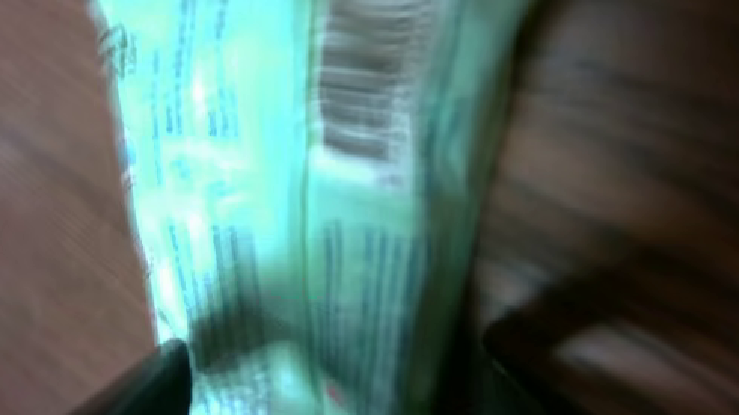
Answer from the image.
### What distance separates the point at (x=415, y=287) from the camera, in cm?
roughly 8.6 centimetres

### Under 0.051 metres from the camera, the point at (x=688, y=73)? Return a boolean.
false

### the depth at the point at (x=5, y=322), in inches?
roughly 8.4 inches

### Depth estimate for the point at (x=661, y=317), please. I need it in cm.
roughly 8.0 centimetres

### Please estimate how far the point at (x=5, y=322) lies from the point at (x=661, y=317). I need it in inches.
roughly 10.0 inches

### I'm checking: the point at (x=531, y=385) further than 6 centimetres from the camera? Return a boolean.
true

